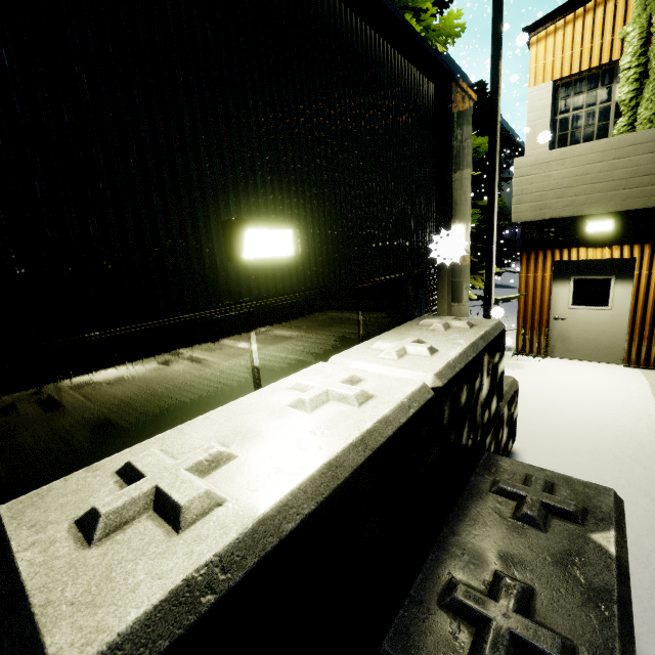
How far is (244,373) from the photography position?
2.53 m

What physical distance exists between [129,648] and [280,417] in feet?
3.42

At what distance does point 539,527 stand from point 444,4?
443 inches

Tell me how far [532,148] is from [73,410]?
996 centimetres

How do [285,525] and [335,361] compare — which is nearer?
[285,525]

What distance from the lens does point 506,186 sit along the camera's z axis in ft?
140

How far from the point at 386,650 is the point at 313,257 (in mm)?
2535

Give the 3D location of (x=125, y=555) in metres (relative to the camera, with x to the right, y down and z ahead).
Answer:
(-0.60, 0.67, 0.97)

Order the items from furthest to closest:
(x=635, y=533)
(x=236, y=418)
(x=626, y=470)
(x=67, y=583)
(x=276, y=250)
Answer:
(x=626, y=470), (x=635, y=533), (x=276, y=250), (x=236, y=418), (x=67, y=583)

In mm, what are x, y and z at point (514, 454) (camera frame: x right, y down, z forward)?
(2611, 1781, 4578)

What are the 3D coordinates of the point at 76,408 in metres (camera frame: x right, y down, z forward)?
(-1.32, 0.43, 1.72)

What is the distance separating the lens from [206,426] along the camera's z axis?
1706mm

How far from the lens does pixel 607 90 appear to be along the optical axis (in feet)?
22.9

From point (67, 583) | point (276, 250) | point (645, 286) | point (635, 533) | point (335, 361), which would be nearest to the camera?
point (67, 583)

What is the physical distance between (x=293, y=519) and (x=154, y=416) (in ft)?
4.34

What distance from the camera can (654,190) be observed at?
6621 millimetres

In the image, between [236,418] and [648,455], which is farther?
[648,455]

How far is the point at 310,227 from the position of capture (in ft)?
9.19

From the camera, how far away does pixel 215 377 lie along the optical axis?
2342 mm

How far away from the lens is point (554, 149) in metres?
7.46

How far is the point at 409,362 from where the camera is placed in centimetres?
242

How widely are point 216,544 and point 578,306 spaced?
9.67 meters
